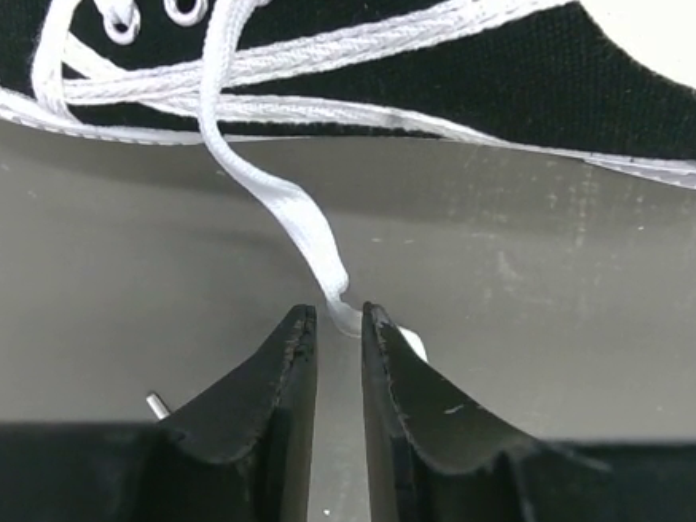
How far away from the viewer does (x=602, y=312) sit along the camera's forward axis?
0.169m

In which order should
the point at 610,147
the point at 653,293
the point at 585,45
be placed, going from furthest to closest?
the point at 653,293
the point at 610,147
the point at 585,45

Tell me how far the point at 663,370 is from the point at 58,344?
17.1cm

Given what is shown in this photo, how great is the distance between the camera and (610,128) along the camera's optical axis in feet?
0.330

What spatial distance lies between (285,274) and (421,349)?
0.043 metres

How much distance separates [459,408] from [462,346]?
0.279 feet

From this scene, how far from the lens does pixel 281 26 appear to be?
100 mm

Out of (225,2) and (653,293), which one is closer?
(225,2)

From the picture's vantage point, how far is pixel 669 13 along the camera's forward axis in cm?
8.0

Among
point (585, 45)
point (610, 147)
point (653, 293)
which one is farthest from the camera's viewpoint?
point (653, 293)

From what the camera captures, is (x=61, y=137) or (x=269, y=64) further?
(x=61, y=137)

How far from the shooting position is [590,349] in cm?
17.1

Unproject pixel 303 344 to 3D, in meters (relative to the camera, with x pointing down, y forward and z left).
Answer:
(0.016, 0.119, 0.009)

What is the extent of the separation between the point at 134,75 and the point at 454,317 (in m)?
0.103

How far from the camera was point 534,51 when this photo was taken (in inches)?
3.49

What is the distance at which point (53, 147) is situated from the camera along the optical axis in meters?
0.170

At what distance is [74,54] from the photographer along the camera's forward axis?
11.9 centimetres

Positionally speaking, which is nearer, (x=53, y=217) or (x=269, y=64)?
(x=269, y=64)

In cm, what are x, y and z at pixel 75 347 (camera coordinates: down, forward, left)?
(2.5, 18.0, 8.0)

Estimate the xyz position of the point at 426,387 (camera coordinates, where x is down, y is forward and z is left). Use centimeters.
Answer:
(1.9, 9.7, -1.2)

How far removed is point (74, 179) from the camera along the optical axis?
0.171 m

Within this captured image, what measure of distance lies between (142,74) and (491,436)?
89 mm

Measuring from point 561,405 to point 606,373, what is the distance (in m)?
0.015
